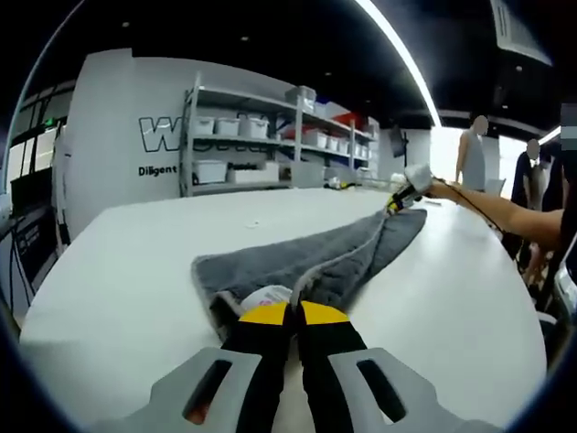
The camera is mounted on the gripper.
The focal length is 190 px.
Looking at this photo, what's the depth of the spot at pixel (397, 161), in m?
approx. 5.133 meters
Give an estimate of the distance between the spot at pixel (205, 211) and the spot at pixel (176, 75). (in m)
approx. 2.577 meters
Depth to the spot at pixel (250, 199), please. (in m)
approx. 0.851 meters
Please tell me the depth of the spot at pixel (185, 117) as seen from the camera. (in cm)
approx. 203.0 centimeters
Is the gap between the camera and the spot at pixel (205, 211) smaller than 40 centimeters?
no
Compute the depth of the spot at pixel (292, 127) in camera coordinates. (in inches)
approx. 126.7 inches
